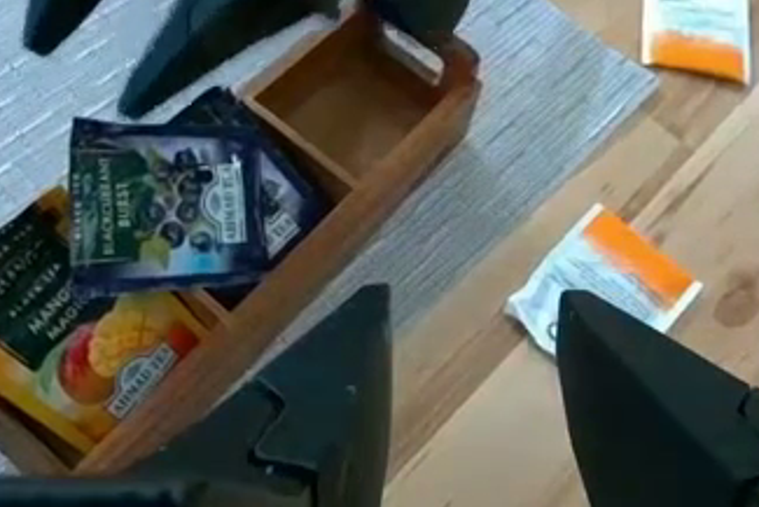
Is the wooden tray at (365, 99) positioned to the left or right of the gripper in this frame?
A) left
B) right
A) left
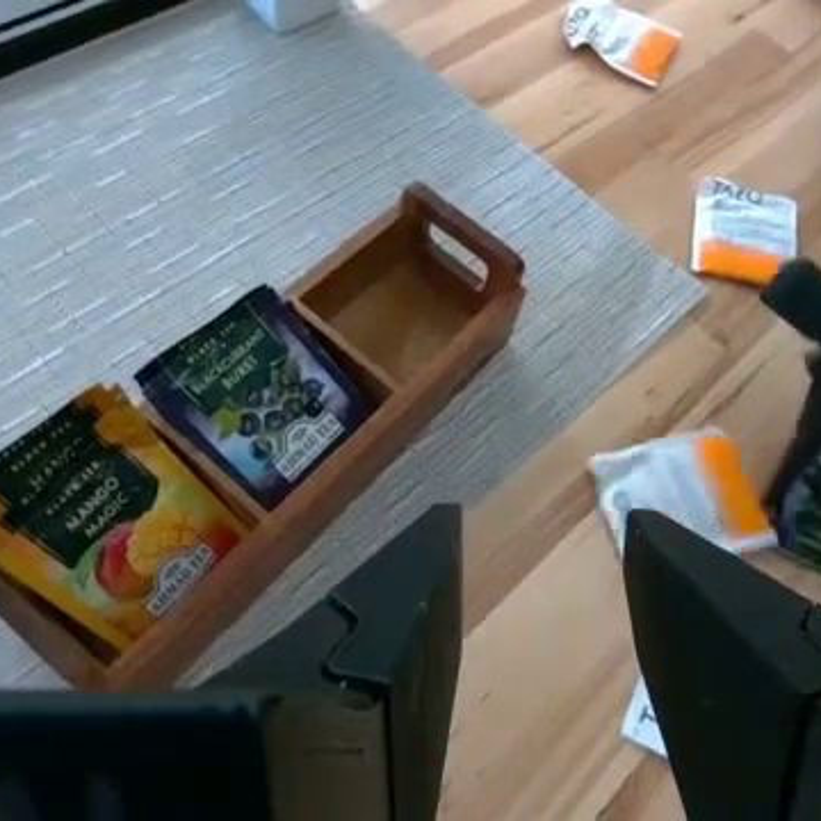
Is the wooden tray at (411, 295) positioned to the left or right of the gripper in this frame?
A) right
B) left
B) left
